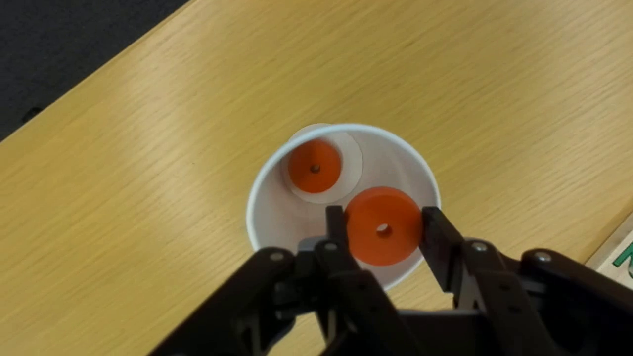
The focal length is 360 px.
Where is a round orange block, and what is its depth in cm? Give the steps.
Pixel: (405, 233)
Opposite edges: (382, 186), (386, 265)
Apparent span = sqrt((386 - 382)^2 + (265 - 186)^2) = 79 px
Actual span ≈ 3.6 cm
Distance = focal length * actual span / apparent span = 360 * 3.6 / 79 = 16.4 cm
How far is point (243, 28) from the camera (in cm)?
23.6
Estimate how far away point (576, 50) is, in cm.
25.9
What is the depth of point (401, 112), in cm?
26.2
